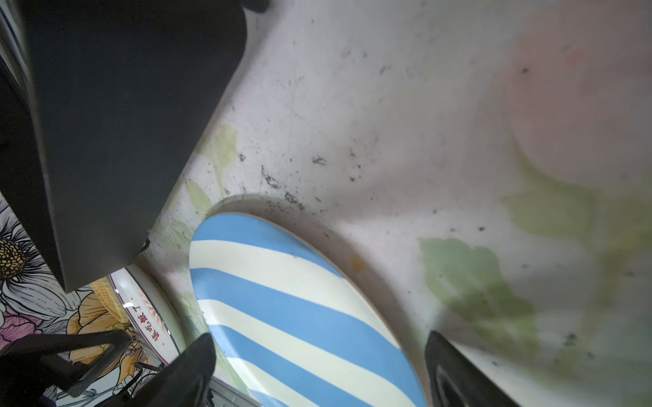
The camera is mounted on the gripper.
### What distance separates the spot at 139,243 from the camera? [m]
Approx. 0.193 m

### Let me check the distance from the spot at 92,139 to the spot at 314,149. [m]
Approx. 0.073 m

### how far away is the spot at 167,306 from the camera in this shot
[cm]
Approx. 28.5 cm

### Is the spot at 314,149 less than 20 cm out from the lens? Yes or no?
Yes

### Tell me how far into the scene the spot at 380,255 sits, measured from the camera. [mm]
Approx. 102 mm

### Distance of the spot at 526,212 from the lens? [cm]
Approx. 6.8 cm

